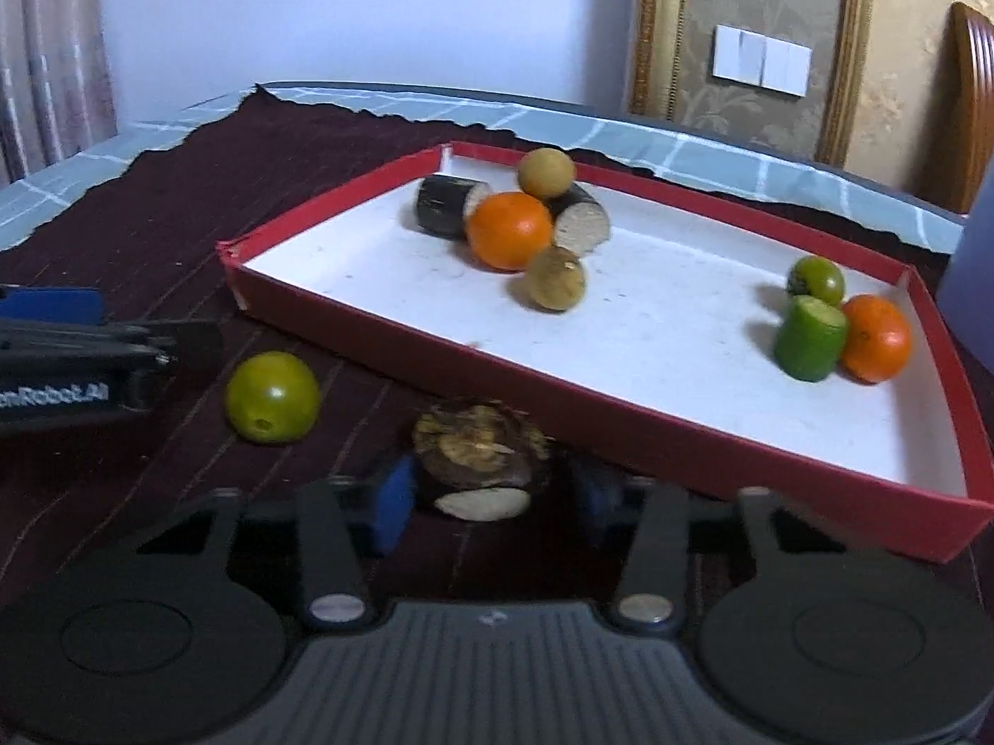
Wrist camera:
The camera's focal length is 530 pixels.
Prompt: Which horizontal direction should the tray at pixel (658, 374) be moved so that it is in the centre of the image, not off to one side?
1: right
2: left
Response: 2

Prompt: Does the yellow-green fruit at pixel (557, 276) measure under 2 in across?
1: Yes
2: No
Response: 1

